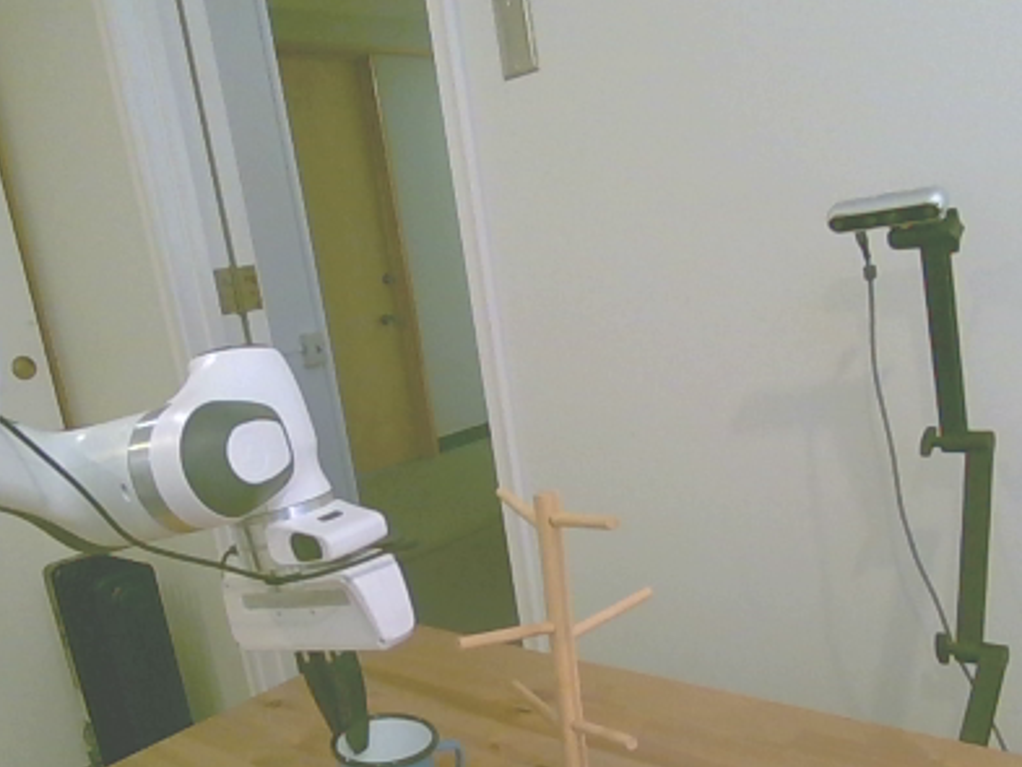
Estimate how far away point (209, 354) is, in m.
0.788
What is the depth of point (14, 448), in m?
0.696
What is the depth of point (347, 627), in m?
0.815
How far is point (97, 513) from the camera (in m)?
0.736
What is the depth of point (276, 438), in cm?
76.4
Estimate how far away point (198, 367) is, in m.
0.781
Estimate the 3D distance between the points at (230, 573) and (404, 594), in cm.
17.9
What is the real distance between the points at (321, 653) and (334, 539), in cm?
12.7
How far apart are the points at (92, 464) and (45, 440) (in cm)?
3.8
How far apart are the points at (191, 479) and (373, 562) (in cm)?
15.6
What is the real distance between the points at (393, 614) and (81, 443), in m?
0.259
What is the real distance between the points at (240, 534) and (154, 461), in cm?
12.2
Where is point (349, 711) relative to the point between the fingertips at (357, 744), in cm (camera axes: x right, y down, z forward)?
-0.2, -3.3, -2.2
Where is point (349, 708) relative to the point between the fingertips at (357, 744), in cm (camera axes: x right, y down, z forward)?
-0.2, -3.6, -2.2
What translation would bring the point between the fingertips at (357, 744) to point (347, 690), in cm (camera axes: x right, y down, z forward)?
-0.4, -5.2, -2.6
